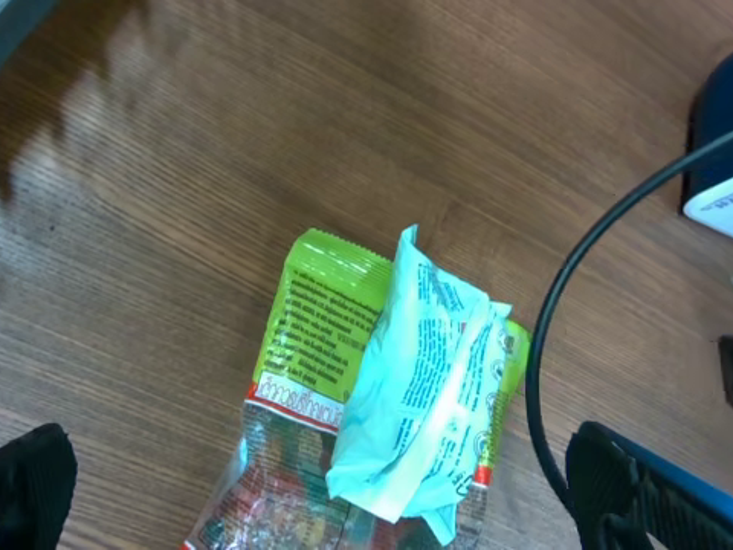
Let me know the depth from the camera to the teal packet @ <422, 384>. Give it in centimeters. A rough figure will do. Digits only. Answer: 20
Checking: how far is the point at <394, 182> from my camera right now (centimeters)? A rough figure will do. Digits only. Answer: 27
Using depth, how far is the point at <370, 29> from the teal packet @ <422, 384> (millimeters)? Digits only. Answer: 203
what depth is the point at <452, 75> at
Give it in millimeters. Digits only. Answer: 299
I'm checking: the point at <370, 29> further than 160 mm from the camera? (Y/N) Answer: Y
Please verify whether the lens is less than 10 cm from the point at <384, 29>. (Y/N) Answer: N
